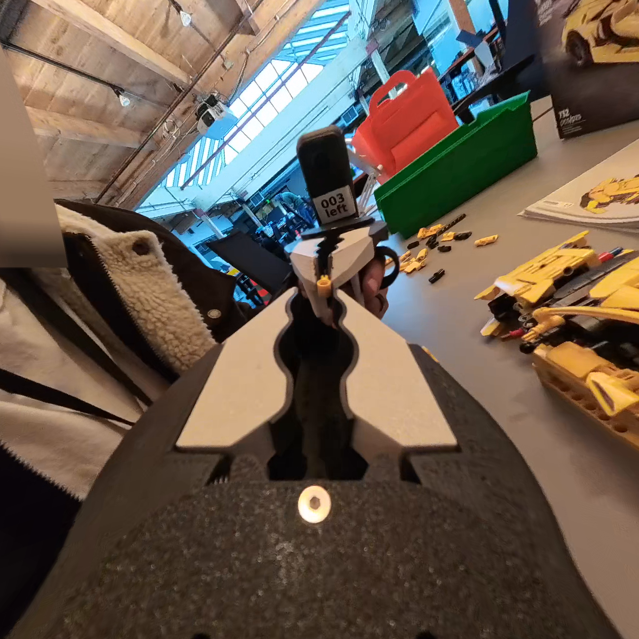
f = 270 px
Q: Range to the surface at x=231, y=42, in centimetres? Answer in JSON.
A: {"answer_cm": 387.7}
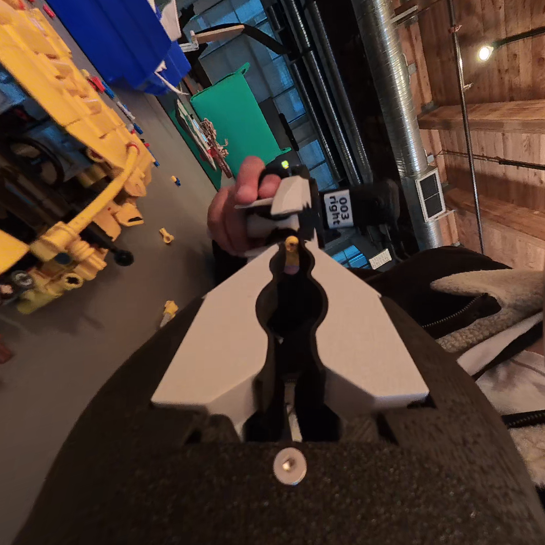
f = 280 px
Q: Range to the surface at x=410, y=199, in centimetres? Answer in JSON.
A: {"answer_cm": 392.2}
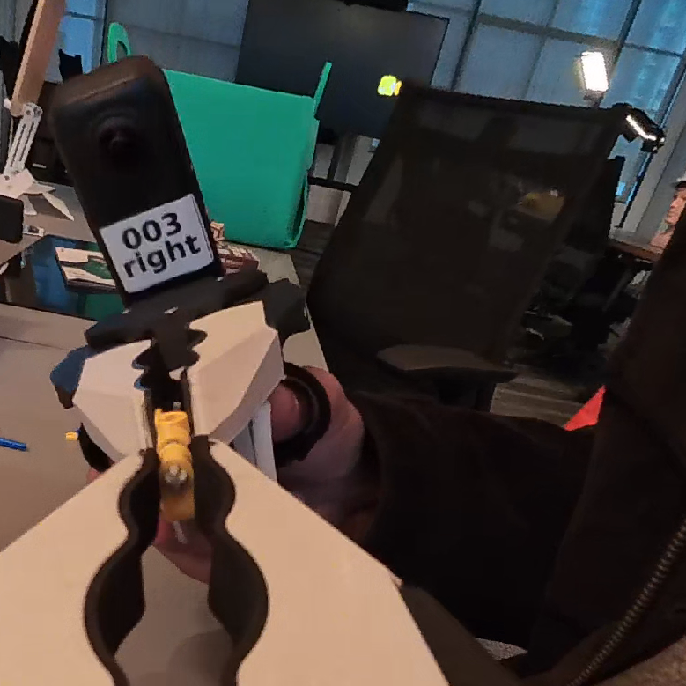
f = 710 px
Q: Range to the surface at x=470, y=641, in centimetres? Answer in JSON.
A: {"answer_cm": 8.6}
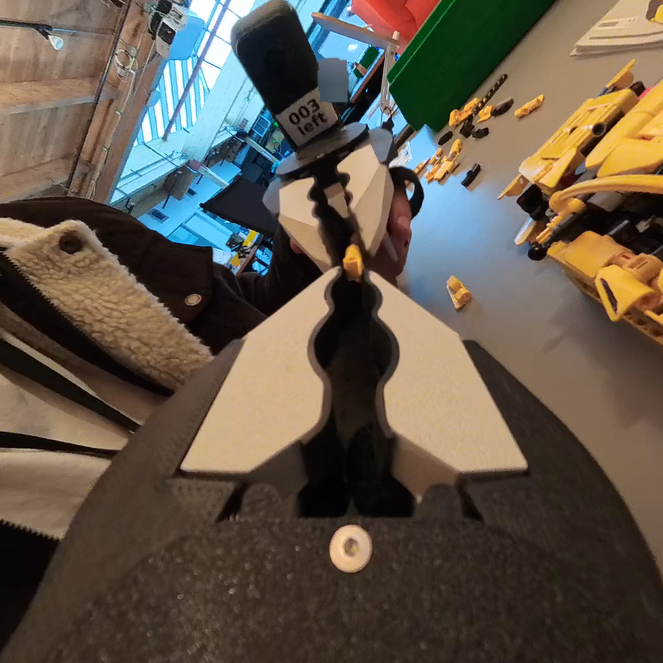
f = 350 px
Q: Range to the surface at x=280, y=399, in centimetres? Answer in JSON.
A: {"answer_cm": 8.0}
